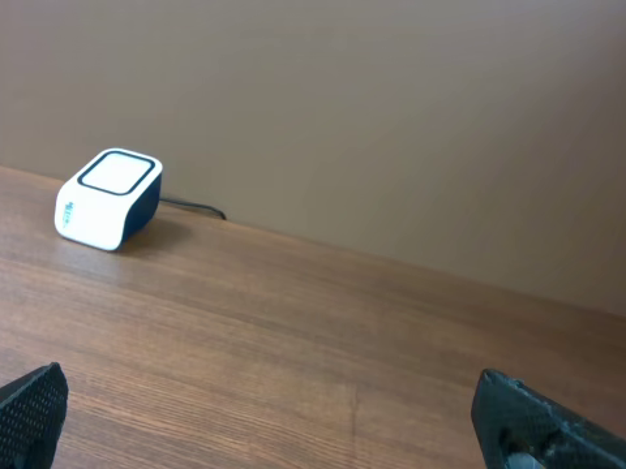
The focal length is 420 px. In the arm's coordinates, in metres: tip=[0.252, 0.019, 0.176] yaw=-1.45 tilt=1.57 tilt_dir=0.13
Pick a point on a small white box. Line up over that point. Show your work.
Small white box: at (108, 197)
Spot straight below the gripper: below the picture
Error right in the picture ~ -0.168 m
Error up in the picture ~ 0.389 m
Picture right, in the arm's axes = (cos(yaw), sin(yaw)) = (cos(-1.45), sin(-1.45)) = (0.121, -0.993)
Picture up, in the arm's axes = (-sin(yaw), cos(yaw)) = (0.993, 0.121)
Move = error right * picture right + error up * picture up = -0.168 * (0.121, -0.993) + 0.389 * (0.993, 0.121) = (0.366, 0.214) m
New position = tip + move = (0.252, 0.019) + (0.366, 0.214) = (0.618, 0.233) m
Distance to move = sqrt(0.366**2 + 0.214**2) = 0.424 m
Lined up before moving (within 0.02 m)? 0.424 >= 0.02, so no
